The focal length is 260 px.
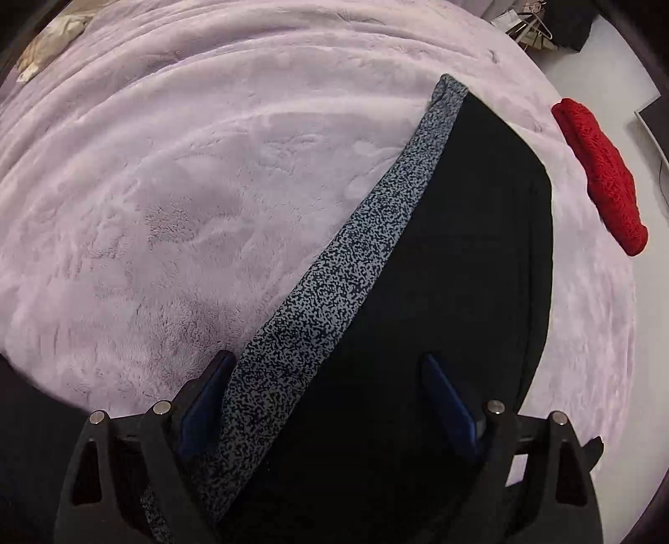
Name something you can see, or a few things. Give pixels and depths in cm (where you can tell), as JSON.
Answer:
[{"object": "speckled strip", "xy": [354, 251], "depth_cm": 12.5}, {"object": "red knitted garment", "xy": [603, 175]}, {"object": "black pants", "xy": [451, 272], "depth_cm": 13.3}]

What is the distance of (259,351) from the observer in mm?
101

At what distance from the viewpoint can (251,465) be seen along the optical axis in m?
0.087

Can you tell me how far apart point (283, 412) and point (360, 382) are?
37 millimetres

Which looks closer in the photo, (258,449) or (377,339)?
(258,449)

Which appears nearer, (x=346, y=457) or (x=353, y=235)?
(x=346, y=457)

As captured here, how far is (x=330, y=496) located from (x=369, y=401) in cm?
5.3

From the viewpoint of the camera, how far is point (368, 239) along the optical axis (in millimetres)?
128

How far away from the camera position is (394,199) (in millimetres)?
136

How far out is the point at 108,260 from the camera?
0.330 ft

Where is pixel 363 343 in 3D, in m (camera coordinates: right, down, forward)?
(0.016, 0.027, 0.115)

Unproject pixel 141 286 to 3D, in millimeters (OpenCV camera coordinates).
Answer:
(-94, 1, 104)

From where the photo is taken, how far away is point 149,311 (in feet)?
0.337

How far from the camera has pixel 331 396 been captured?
106 mm

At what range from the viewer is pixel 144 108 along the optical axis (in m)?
0.118

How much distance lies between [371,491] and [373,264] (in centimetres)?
11.5

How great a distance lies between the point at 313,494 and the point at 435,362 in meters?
0.085
